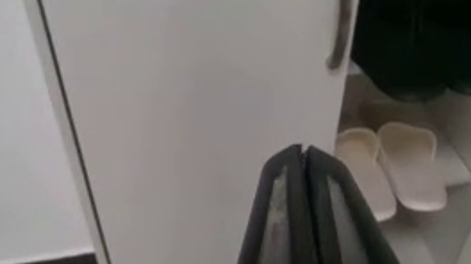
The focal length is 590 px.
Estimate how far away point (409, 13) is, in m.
0.73
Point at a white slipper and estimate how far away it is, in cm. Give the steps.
Position in the image: (407, 156)
Edges: (386, 171), (434, 162)
Size in the image = √((434 - 386)² + (171 - 162)²) = 49 px
Real size ≈ 7.8 cm
Distance = focal length · real size / size in the image = 590 · 7.8 / 49 = 93.9 cm
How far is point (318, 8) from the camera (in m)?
0.53
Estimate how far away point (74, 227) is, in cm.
112.2
